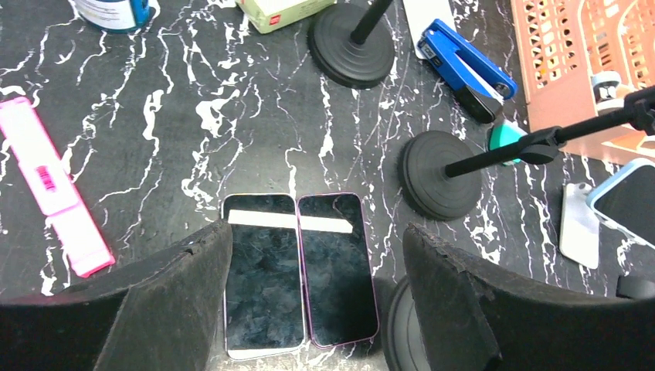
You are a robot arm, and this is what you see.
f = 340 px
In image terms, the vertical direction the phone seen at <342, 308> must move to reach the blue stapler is up.
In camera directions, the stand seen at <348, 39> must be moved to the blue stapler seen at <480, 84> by 7 inches right, 2 inches down and 2 inches forward.
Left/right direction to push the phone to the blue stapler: right.
